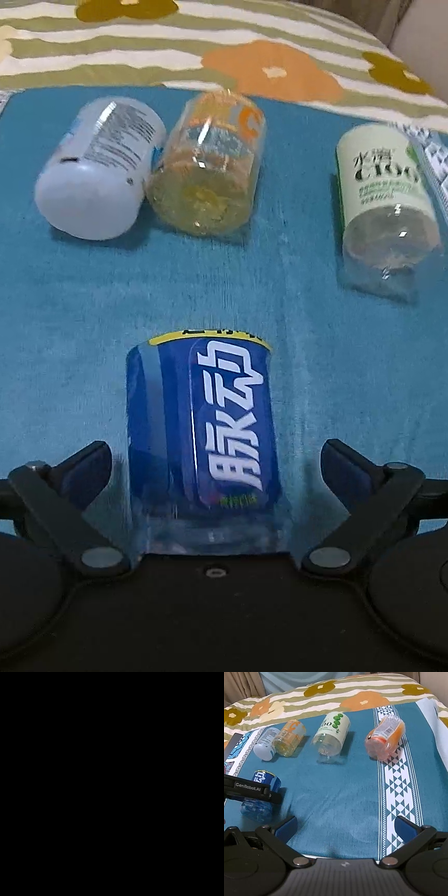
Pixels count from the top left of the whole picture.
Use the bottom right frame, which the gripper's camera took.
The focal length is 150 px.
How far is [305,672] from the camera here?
4.189 feet

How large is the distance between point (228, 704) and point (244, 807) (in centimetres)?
189.0

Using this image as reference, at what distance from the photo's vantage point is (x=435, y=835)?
73 mm

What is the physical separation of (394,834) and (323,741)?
209 millimetres

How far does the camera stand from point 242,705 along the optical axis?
1203 millimetres

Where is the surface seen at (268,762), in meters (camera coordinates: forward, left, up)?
(0.374, 0.182, 0.057)

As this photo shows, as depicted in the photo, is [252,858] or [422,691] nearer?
[252,858]

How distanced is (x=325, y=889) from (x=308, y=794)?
0.814 ft

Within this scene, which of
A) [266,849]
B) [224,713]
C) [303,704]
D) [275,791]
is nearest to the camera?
[266,849]

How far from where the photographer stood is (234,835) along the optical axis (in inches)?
2.87

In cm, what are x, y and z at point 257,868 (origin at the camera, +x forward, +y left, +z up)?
(4.8, 3.2, -3.4)

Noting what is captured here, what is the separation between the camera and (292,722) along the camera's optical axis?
34.4cm

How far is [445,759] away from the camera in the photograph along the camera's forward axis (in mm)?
205

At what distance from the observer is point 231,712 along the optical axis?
1078 millimetres

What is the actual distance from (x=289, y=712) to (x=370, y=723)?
76.8cm

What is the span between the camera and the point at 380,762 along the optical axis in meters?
0.28

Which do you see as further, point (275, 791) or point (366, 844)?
point (275, 791)

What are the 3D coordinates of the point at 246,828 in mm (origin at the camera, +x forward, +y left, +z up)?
(275, 193, -95)

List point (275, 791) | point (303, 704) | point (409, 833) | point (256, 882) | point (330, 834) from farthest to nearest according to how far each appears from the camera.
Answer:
point (303, 704) > point (275, 791) > point (330, 834) > point (409, 833) > point (256, 882)

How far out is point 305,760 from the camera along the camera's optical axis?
338mm

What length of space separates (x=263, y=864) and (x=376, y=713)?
16.86 inches

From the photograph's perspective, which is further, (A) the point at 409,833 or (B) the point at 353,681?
(B) the point at 353,681
